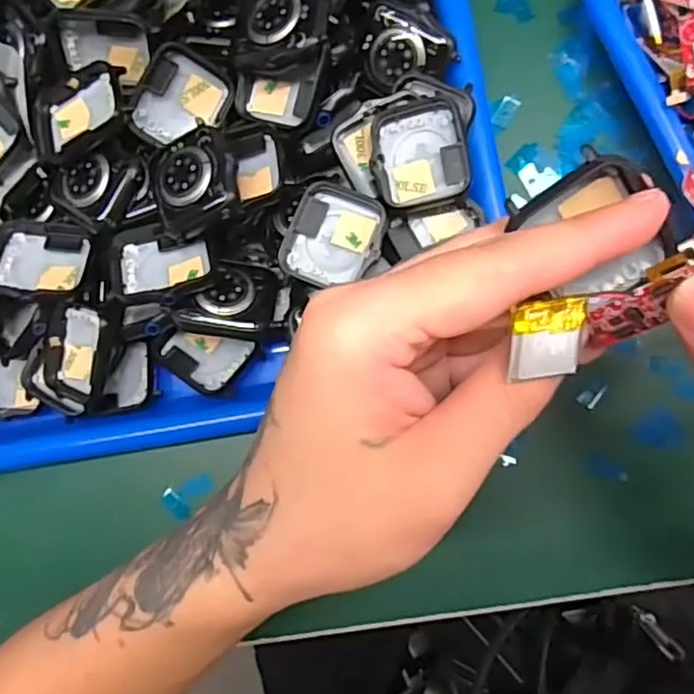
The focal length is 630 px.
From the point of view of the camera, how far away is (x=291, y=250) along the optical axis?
26.6 cm

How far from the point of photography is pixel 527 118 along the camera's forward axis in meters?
0.294

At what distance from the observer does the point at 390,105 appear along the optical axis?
263mm

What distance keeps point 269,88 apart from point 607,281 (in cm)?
17.6

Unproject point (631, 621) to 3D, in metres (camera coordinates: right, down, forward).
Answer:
(0.172, 0.163, 0.383)

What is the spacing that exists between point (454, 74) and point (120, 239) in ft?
0.529

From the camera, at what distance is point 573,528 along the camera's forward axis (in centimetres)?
28.1

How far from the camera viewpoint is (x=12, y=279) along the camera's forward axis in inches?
10.91

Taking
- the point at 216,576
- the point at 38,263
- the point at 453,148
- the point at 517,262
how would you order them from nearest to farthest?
the point at 517,262 → the point at 216,576 → the point at 453,148 → the point at 38,263

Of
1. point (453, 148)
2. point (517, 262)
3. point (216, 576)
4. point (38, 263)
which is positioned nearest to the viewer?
point (517, 262)

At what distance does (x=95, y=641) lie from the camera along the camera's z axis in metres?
0.207

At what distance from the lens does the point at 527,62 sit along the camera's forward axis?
0.296 metres

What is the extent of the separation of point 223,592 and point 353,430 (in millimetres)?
66

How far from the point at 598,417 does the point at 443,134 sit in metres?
0.142

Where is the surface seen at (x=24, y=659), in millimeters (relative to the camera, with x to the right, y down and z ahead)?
(-115, 111, 230)

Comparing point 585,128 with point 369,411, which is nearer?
point 369,411

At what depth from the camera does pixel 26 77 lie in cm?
27.5

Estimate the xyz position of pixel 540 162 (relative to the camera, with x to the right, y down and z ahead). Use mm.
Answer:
(90, -87, 290)

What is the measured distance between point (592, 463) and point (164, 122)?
0.244m

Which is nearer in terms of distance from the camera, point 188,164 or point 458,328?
point 458,328

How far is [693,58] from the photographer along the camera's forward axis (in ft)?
0.813

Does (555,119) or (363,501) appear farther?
(555,119)

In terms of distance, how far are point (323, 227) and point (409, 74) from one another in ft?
0.247
